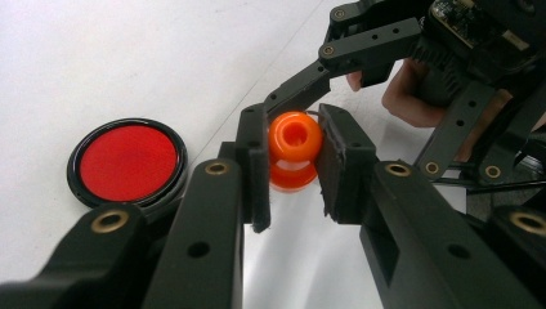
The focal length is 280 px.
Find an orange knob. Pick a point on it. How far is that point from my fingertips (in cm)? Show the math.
Where the fingertips would meet: at (285, 142), depth ~ 10.8 cm
Orange knob: at (294, 129), depth ~ 10.6 cm
Ahead = object depth - fingertip depth = 10.6 - 10.8 = -0.2 cm
Right of the fingertips ~ 0.3 cm
Down from the fingertips ~ -0.5 cm
Distance = sqrt(ahead**2 + right**2 + down**2) = sqrt((-0.2)**2 + 0.3**2 + (-0.5)**2) = 0.6 cm
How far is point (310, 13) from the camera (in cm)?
33.5
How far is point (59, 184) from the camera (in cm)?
17.0
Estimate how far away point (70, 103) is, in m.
0.20
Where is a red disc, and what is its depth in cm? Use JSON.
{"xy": [128, 164], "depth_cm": 17.3}
